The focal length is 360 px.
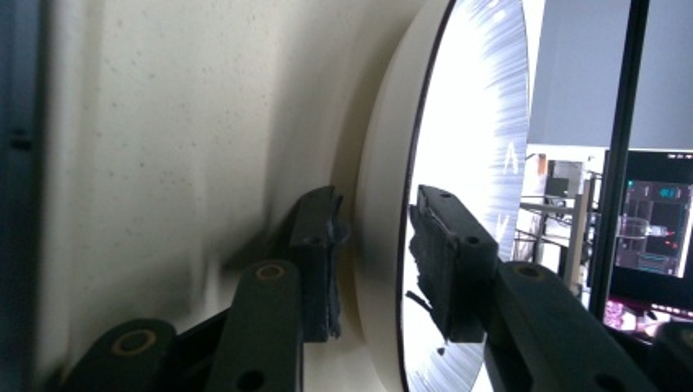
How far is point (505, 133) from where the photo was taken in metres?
0.211

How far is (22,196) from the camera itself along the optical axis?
5.1 cm

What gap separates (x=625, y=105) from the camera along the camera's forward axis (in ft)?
3.442

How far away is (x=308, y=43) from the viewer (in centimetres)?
9.7

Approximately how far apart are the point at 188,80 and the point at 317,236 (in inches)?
1.56

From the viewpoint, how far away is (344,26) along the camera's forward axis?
0.110 meters

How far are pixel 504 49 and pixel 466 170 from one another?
0.066m

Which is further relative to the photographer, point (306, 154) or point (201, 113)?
point (306, 154)

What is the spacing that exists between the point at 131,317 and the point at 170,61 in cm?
4.8

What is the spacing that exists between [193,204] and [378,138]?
0.043 metres

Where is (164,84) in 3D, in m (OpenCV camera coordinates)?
(-0.033, -0.020, 0.065)

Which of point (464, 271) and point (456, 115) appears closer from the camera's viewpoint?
point (464, 271)

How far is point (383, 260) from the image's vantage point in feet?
0.261

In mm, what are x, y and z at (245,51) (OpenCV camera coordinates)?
(-23, -33, 80)

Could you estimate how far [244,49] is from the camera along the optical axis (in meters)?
0.079

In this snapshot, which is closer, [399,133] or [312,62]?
[399,133]

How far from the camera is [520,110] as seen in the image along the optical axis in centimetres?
20.7

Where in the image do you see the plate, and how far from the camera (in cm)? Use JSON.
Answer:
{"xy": [384, 203], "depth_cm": 7.7}
